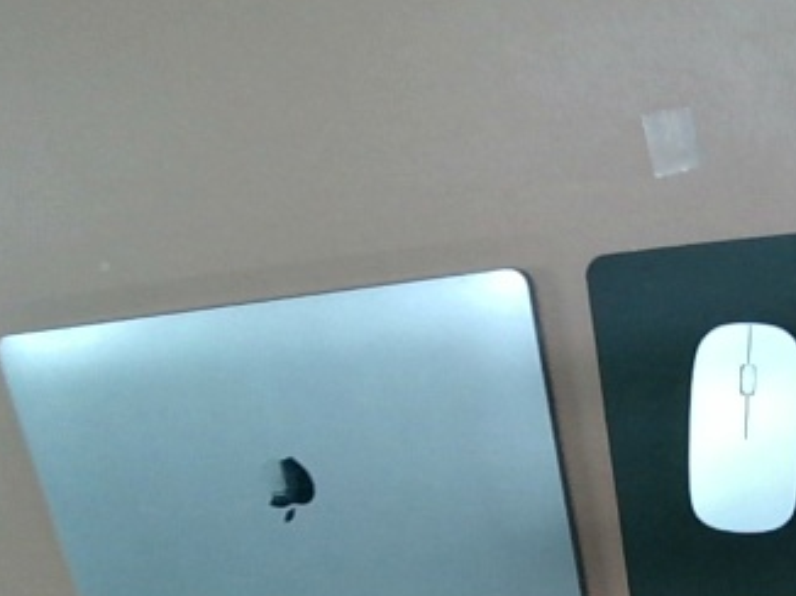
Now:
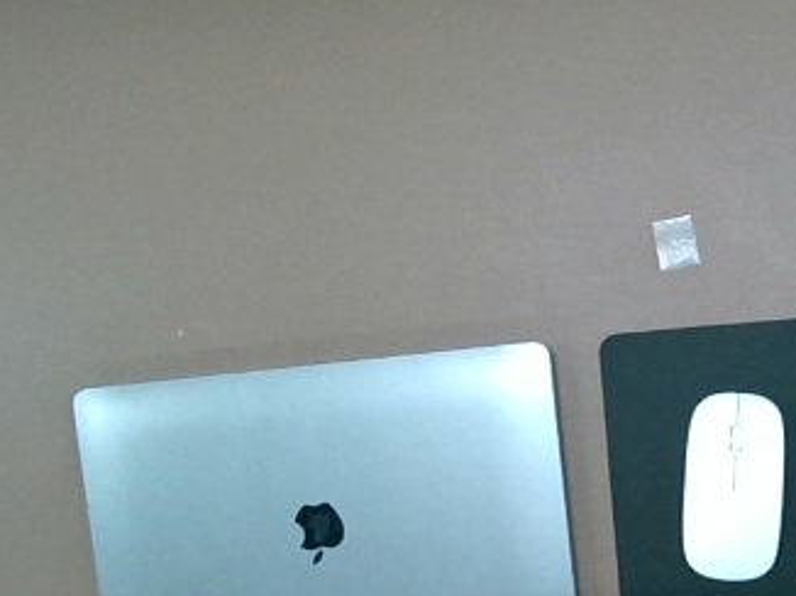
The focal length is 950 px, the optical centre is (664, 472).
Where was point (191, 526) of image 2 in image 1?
[148, 484]
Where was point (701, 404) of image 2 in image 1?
[707, 337]
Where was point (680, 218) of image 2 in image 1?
[675, 111]
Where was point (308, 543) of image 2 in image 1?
[277, 500]
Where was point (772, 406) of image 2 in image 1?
[789, 338]
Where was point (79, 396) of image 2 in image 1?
[2, 344]
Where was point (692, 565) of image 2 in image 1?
[701, 516]
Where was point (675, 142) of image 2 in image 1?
[666, 11]
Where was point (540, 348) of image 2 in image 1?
[516, 275]
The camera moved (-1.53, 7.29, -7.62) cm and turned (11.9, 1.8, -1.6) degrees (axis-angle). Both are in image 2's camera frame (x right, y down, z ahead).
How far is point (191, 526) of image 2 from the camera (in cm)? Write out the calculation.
In image 1: (148, 484)
Lens distortion: small
Corrected for the turn = (148, 484) rotated by (-11.9, -1.8, 1.6) degrees = (93, 671)
Shift in y = 671 - 526 = 145 px
Pixels from centre = 671 - 472 = 199 px
Depth = (focal length * move down - pixels from centre * move ahead) / shift = (950 * 7.29 - 199 * (-7.62)) / 145 = (6925.5 - (-1516.38)) / 145 = 8441.88 / 145 = 58.2 cm
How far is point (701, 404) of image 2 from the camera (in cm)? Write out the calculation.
In image 1: (707, 337)
Lens distortion: small
Corrected for the turn = (707, 337) rotated by (-11.9, -1.8, 1.6) degrees = (678, 536)
Shift in y = 536 - 404 = 132 px
Pixels from centre = 536 - 472 = 64 px
Depth = (focal length * move down - pixels from centre * move ahead) / shift = (950 * 7.29 - 64 * (-7.62)) / 132 = (6925.5 - (-487.68)) / 132 = 7413.18 / 132 = 56.2 cm
